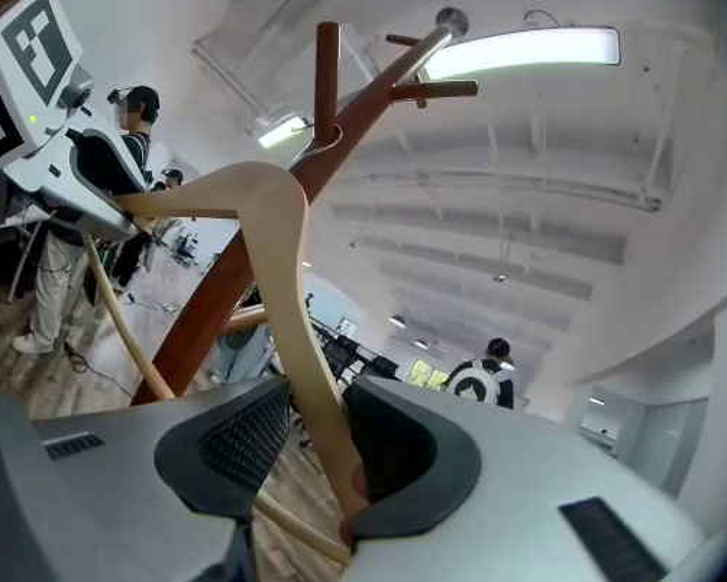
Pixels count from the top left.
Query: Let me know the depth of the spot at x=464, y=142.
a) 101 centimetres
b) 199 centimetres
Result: b
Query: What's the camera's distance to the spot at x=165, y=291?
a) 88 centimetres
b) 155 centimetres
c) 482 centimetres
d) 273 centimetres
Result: d
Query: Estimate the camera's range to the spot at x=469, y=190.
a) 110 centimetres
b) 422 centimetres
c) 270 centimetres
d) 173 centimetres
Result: c
